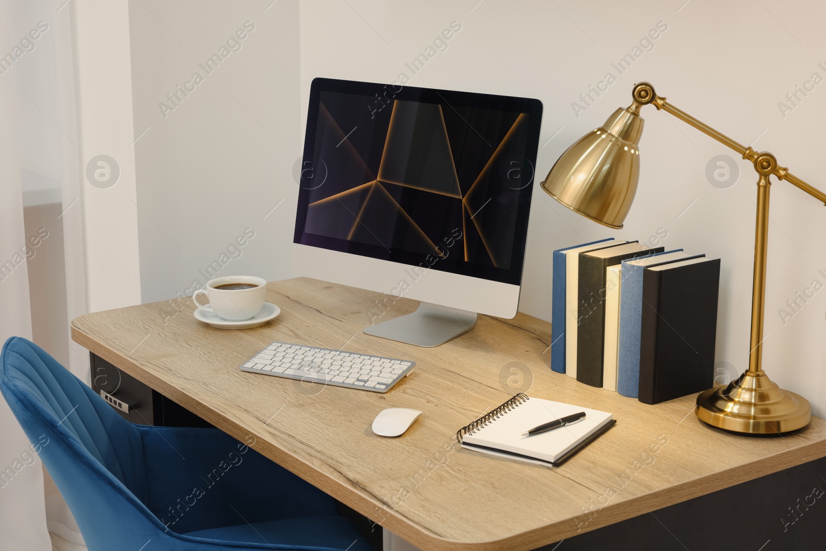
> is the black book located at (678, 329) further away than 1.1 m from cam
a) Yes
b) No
a
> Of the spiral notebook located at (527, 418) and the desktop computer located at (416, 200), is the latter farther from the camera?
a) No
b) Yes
b
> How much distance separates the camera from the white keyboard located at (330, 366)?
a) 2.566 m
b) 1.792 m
b
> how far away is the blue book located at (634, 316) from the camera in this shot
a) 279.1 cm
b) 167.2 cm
b
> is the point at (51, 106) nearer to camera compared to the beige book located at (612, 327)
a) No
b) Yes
a
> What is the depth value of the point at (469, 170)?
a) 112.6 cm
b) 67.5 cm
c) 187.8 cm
c
